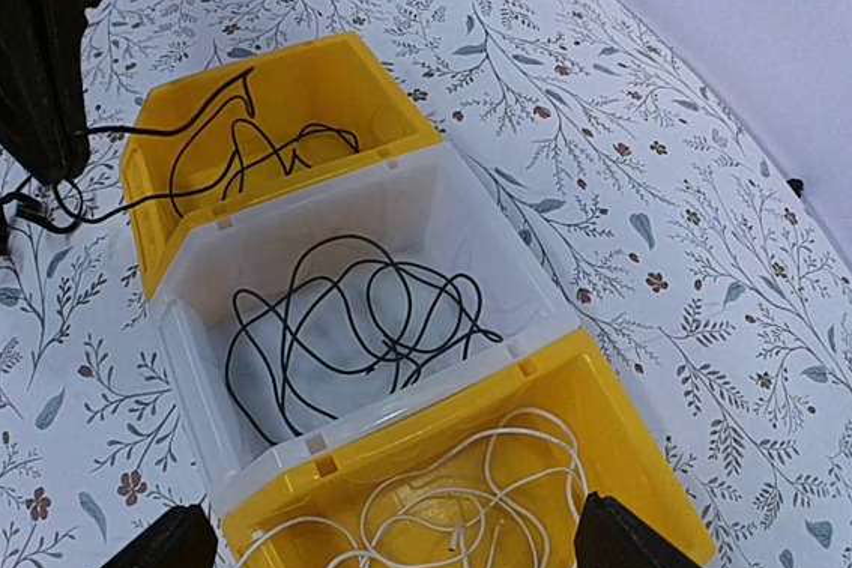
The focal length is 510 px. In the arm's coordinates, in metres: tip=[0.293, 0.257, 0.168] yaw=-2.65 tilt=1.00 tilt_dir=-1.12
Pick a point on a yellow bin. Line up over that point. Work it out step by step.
Yellow bin: pixel (568, 380)
Where the gripper would land: (372, 548)
Offset right in the picture ≈ 0.086 m
Offset up in the picture ≈ 0.065 m
Picture right, in the arm's axes = (cos(yaw), sin(yaw)) = (cos(-2.65), sin(-2.65)) = (-0.882, -0.472)
Picture up, in the arm's axes = (-sin(yaw), cos(yaw)) = (0.472, -0.882)
Move = offset right * picture right + offset up * picture up = 0.086 * (-0.882, -0.472) + 0.065 * (0.472, -0.882) = (-0.045, -0.098) m
New position = tip + move = (0.293, 0.257) + (-0.045, -0.098) = (0.248, 0.159) m
Length of the move = sqrt((-0.045)^2 + (-0.098)^2) = 0.108 m
Lined up before the move (within 0.02 m)? 0.108 >= 0.02, so no
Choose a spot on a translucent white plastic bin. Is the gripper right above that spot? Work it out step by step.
Translucent white plastic bin: pixel (421, 203)
Where the gripper would land: (372, 548)
Offset right in the picture ≈ 0.027 m
Offset up in the picture ≈ 0.174 m
Picture right, in the arm's axes = (cos(yaw), sin(yaw)) = (cos(-2.65), sin(-2.65)) = (-0.882, -0.472)
Picture up, in the arm's axes = (-sin(yaw), cos(yaw)) = (0.472, -0.882)
Move = offset right * picture right + offset up * picture up = 0.027 * (-0.882, -0.472) + 0.174 * (0.472, -0.882) = (0.058, -0.166) m
New position = tip + move = (0.293, 0.257) + (0.058, -0.166) = (0.351, 0.091) m
Length of the move = sqrt(0.058^2 + (-0.166)^2) = 0.176 m
Lined up (within 0.02 m)? 0.176 >= 0.02, so no
